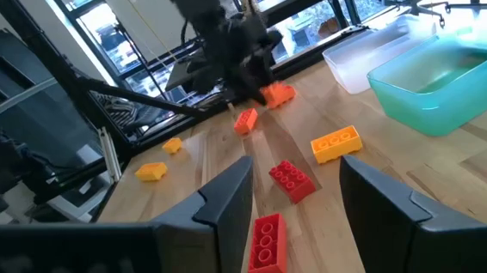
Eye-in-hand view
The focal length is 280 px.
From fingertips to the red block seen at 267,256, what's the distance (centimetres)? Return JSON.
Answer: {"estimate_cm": 20.5}
